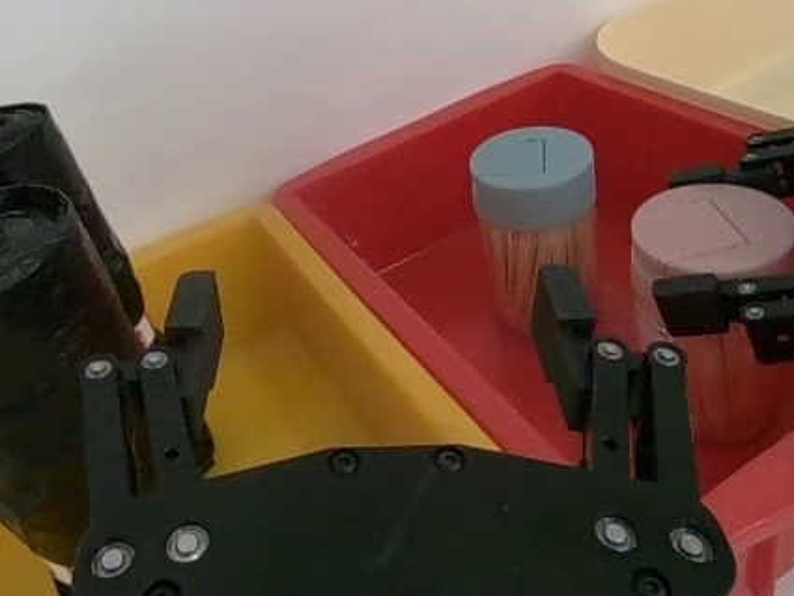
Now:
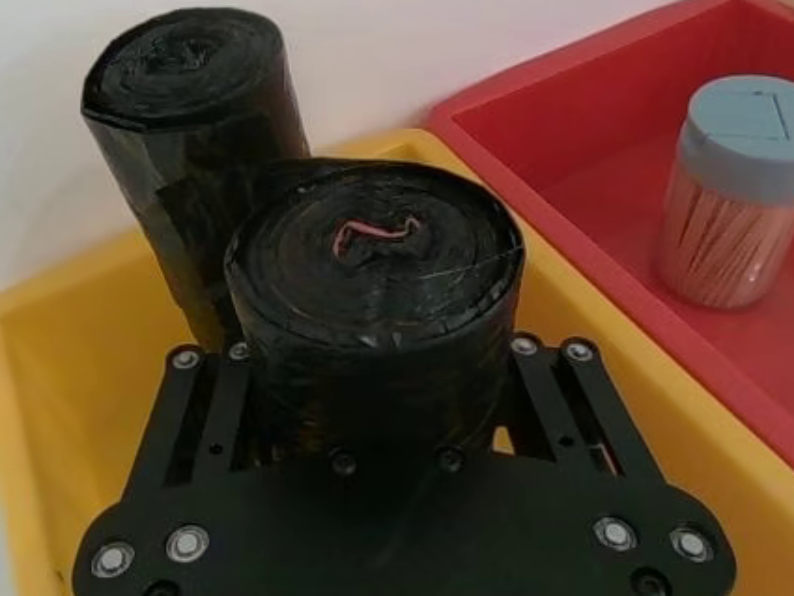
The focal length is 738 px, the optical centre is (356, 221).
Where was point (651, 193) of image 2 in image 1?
hidden
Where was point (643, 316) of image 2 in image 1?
[398, 323]
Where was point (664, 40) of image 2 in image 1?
[493, 113]
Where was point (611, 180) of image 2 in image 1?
[473, 240]
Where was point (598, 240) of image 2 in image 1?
[452, 291]
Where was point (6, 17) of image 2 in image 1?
out of view
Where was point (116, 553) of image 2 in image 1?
on the gripper
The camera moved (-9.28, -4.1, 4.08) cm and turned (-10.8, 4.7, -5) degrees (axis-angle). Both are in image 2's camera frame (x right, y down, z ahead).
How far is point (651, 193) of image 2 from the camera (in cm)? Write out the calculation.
In image 1: hidden, so can't triangulate
Depth ≈ 35.4 cm
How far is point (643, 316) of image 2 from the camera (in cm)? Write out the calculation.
In image 1: (398, 323)
Lens distortion: small
With the camera's turn undone = (398, 323) rotated by (10.8, -4.7, 5) degrees = (334, 184)
Shift in x = 334 - 643 = -309 px
Pixels from centre = 334 - 356 = -22 px
Depth = (focal length × move right - pixels from centre × move ahead) / shift = (738 × (-9.28) - (-22) × 4.08) / (-309) = (-6848.64 - (-89.76)) / (-309) = -6758.88 / (-309) = 21.9 cm
